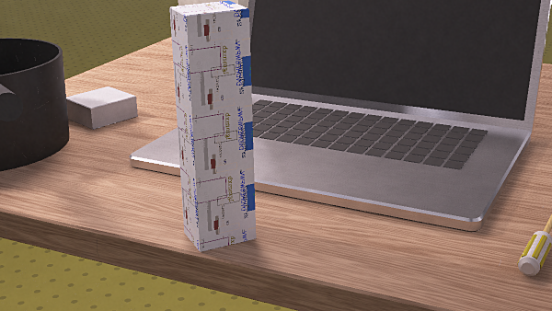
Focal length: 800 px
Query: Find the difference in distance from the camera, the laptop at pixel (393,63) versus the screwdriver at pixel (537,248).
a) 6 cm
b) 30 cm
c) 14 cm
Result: b
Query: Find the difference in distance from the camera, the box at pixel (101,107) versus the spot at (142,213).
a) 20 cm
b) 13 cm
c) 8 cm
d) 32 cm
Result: a
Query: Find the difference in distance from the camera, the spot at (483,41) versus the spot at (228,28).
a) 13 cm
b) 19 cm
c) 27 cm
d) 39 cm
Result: c
